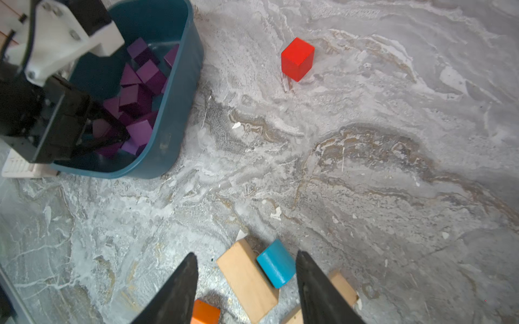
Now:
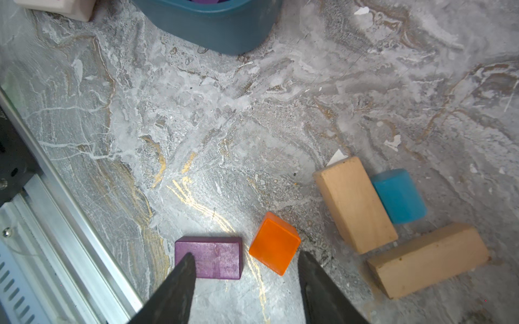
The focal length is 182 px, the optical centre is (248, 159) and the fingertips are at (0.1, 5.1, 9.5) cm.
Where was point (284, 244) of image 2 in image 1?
out of view
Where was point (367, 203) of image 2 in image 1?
[251, 278]
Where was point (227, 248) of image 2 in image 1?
out of view
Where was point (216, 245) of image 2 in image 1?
out of view
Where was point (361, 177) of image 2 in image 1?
[243, 257]
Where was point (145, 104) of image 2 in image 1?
[97, 230]
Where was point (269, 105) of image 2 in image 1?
[186, 207]
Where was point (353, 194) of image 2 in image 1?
[240, 273]
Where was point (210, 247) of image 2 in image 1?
out of view
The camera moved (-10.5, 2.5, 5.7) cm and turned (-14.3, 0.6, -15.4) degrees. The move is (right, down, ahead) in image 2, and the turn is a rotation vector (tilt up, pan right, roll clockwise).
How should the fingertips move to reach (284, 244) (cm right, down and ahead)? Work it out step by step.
In image 1: out of view, so can't triangulate
Depth ≈ 13.4 cm
Right of the camera ≈ 2.6 cm
Down from the camera ≈ 5.9 cm
From the fingertips = (right, down, depth) - fingertips = (2.6, 5.9, 13.4) - (0.1, 5.1, 9.5) = (2.5, 0.8, 3.9) cm
Between the fingers? no
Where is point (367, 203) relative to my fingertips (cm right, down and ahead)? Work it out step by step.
In image 1: (251, 278)
Lens distortion: small
With the camera's turn undone = (251, 278) rotated by (14.3, -0.6, 15.4) degrees = (226, 219)
Disparity in x = 226 - 367 = -141 px
Pixels from centre = 226 - 248 = -22 px
Depth = (focal length * move right - pixels from centre * move ahead) / disparity = (182 * (-10.5) - (-22) * 5.7) / (-141) = (-1911 - (-125.4)) / (-141) = -1785.6 / (-141) = 12.7 cm
Right of the camera ≈ 8.4 cm
Down from the camera ≈ 2.9 cm
From the fingertips = (right, down, depth) - fingertips = (8.4, 2.9, 12.7) - (0.1, 5.1, 9.5) = (8.3, -2.2, 3.2) cm
Between the fingers? no
